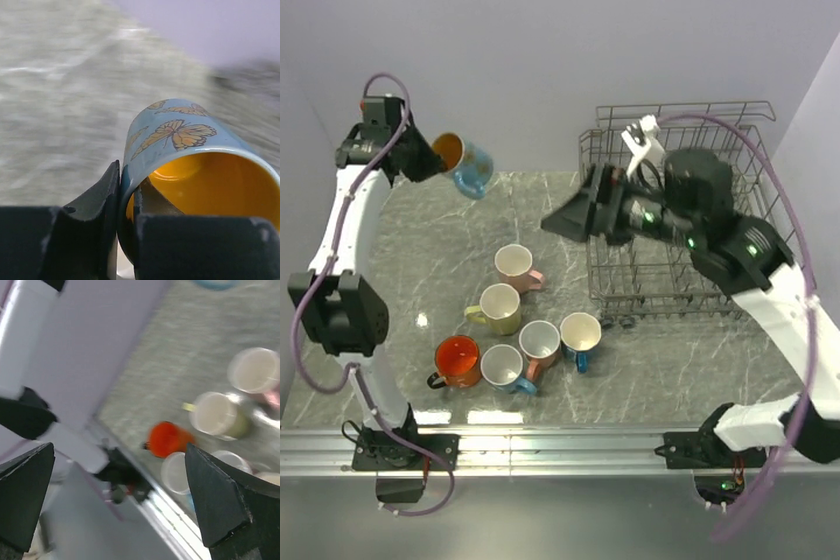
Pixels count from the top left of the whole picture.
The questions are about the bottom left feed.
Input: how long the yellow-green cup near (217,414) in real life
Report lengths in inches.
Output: approximately 5.1 in
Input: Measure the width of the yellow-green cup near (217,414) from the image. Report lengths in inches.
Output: approximately 3.0 in
